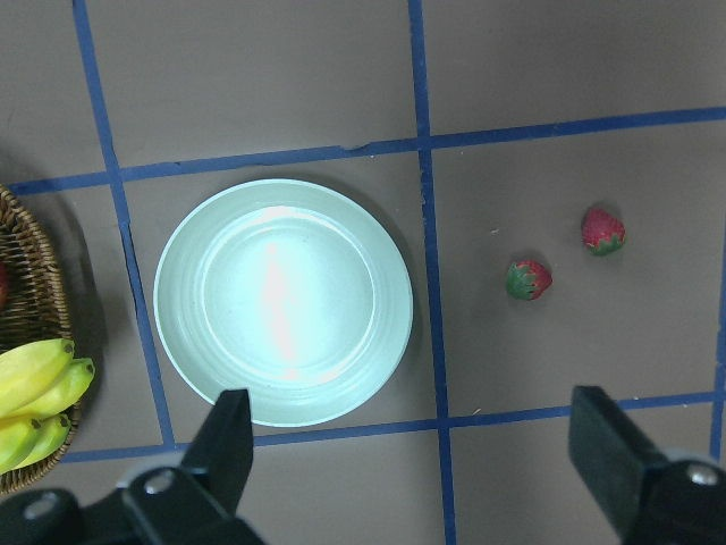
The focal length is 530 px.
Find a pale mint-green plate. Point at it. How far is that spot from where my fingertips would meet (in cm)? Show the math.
Where the fingertips would meet: at (410, 399), depth ≈ 15.9 cm
Pale mint-green plate: at (284, 301), depth ≈ 42.4 cm
Forward = object depth - fingertip depth = 42.4 - 15.9 = 26.5 cm
Right of the fingertips ≈ -8.2 cm
Down from the fingertips ≈ -1.4 cm
Total distance = √(forward² + right² + down²) = √(26.5² + (-8.2)² + (-1.4)²) = 27.8 cm
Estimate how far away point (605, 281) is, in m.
0.431
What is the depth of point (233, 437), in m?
0.126
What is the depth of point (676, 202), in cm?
41.6
